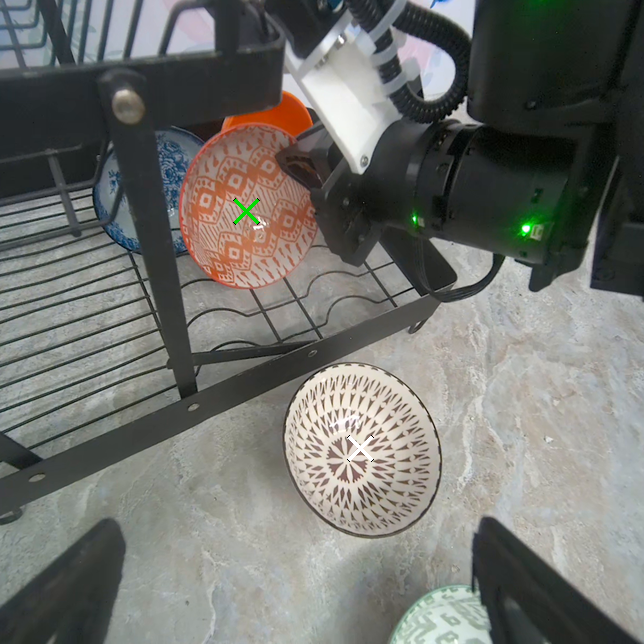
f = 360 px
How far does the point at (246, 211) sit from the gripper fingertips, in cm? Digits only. 26.5
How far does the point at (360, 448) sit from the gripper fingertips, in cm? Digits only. 21.3
